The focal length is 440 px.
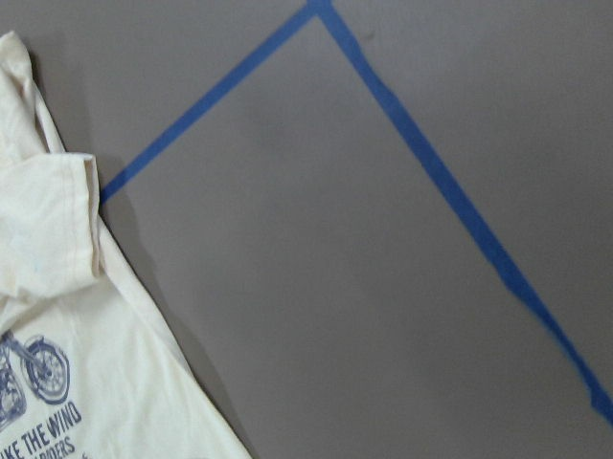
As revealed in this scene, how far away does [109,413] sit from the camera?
1.037ft

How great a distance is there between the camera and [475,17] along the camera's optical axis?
22.5cm

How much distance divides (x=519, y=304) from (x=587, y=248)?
0.040 metres

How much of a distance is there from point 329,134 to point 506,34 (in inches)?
4.01

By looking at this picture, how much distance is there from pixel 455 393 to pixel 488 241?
81 millimetres

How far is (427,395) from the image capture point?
0.771 ft

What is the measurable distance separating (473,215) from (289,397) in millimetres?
149

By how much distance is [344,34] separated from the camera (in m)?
0.251

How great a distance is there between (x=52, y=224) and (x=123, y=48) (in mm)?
133

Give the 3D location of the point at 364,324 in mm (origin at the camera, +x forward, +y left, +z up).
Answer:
(248, -32, -54)

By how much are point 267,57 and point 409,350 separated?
7.48 inches

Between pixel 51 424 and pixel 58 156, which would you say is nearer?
pixel 58 156

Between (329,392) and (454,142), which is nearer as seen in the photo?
(454,142)

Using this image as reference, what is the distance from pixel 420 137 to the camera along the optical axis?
9.27 inches

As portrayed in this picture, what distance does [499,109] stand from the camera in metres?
0.221

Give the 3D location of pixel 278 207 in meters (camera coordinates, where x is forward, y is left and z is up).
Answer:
(0.267, 0.018, 0.013)

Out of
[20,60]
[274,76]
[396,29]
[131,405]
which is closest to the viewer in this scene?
[396,29]

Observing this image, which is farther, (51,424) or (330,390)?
(51,424)

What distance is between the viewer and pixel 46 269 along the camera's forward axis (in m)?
0.308

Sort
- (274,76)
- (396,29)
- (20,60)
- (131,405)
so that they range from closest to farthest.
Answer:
(396,29)
(274,76)
(131,405)
(20,60)

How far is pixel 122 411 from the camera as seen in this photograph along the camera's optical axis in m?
0.311

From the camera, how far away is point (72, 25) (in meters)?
0.331

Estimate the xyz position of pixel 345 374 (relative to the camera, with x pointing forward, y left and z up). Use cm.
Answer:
(25.2, -2.1, -8.3)
